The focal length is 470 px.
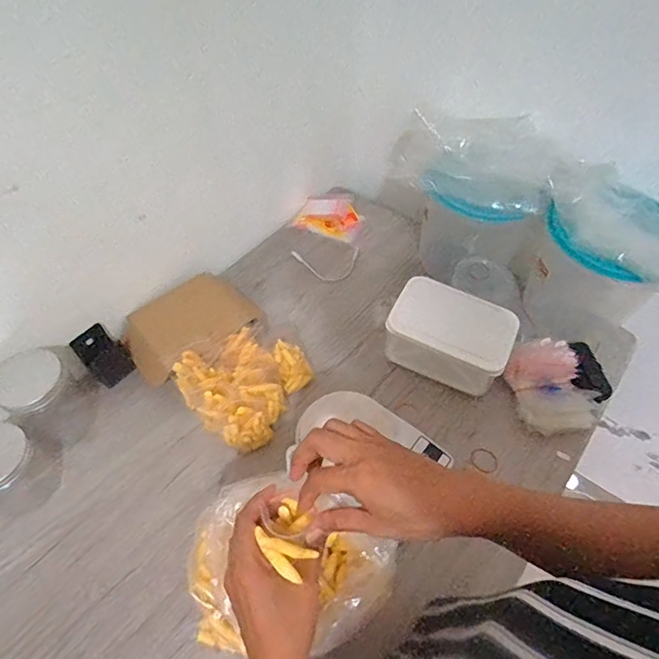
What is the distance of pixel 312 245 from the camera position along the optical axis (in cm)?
96.4

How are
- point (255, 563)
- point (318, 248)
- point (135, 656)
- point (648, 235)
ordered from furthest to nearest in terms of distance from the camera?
1. point (318, 248)
2. point (648, 235)
3. point (135, 656)
4. point (255, 563)

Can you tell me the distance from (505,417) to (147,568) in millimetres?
550

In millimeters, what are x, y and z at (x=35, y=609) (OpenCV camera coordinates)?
(-361, 344, 581)

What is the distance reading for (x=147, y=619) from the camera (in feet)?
1.898

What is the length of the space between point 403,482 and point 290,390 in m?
0.416

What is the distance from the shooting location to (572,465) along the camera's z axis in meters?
0.706

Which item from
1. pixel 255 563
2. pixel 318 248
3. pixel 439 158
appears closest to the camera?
pixel 255 563

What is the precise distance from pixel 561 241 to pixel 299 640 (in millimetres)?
634

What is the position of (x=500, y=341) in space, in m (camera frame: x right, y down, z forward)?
(0.266, 0.019, 0.734)

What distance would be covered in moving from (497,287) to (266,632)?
26.93 inches

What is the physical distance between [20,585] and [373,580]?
462 mm

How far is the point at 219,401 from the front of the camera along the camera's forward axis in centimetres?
66.5

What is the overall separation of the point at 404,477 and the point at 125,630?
446mm

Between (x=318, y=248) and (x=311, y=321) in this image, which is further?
(x=318, y=248)

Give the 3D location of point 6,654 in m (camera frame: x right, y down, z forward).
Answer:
(-0.375, 0.378, 0.550)

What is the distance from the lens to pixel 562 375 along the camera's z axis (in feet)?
2.540

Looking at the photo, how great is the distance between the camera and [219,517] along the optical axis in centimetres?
47.3

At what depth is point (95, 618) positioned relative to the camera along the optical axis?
579 mm

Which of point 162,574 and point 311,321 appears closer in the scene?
point 162,574

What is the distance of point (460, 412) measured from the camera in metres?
0.745

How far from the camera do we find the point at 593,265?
701 mm

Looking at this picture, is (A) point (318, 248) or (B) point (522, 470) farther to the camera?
(A) point (318, 248)
